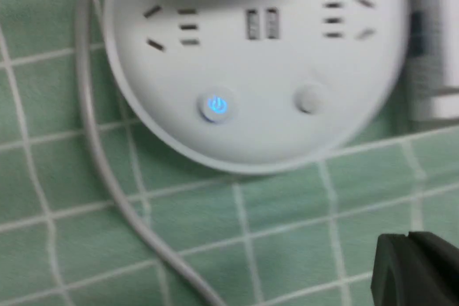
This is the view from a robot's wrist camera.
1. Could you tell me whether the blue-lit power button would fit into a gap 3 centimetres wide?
yes
